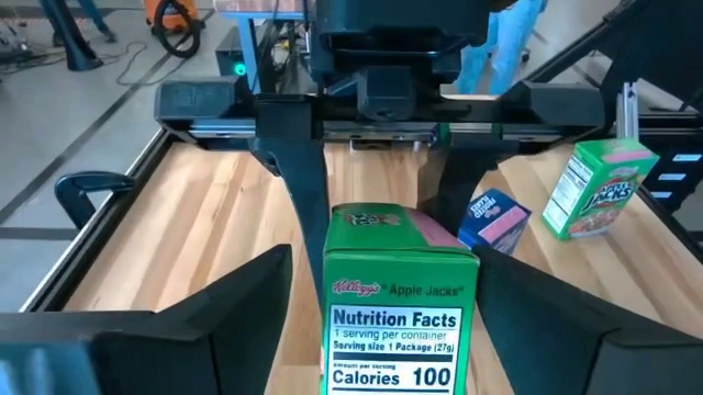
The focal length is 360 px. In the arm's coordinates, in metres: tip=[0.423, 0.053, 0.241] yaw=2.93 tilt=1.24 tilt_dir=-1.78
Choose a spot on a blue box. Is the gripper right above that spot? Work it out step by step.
Blue box: pixel (494, 223)
Going straight down, the gripper lands at: (387, 263)
Offset right in the image: about 0.106 m
Offset up in the image: about 0.150 m
Image right, in the arm's axes = (cos(yaw), sin(yaw)) = (cos(2.93), sin(2.93)) = (-0.978, 0.210)
Image up, in the arm's axes = (-sin(yaw), cos(yaw)) = (-0.210, -0.978)
Move = offset right * image right + offset up * image up = 0.106 * (-0.978, 0.210) + 0.150 * (-0.210, -0.978) = (-0.135, -0.124) m
New position = tip + move = (0.423, 0.053) + (-0.135, -0.124) = (0.288, -0.071) m
Length of the move = sqrt((-0.135)^2 + (-0.124)^2) = 0.183 m
Lined up (within 0.02 m)? 0.183 >= 0.02, so no
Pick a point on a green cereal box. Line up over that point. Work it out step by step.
Green cereal box: pixel (611, 164)
Going straight down, the gripper lands at: (387, 263)
Offset right in the image: about 0.261 m
Offset up in the image: about 0.244 m
Image right, in the arm's axes = (cos(yaw), sin(yaw)) = (cos(2.93), sin(2.93)) = (-0.978, 0.210)
Image up, in the arm's axes = (-sin(yaw), cos(yaw)) = (-0.210, -0.978)
Move = offset right * image right + offset up * image up = 0.261 * (-0.978, 0.210) + 0.244 * (-0.210, -0.978) = (-0.306, -0.184) m
New position = tip + move = (0.423, 0.053) + (-0.306, -0.184) = (0.117, -0.131) m
Length of the move = sqrt((-0.306)^2 + (-0.184)^2) = 0.357 m
Already lined up (within 0.02 m)? 0.357 >= 0.02, so no
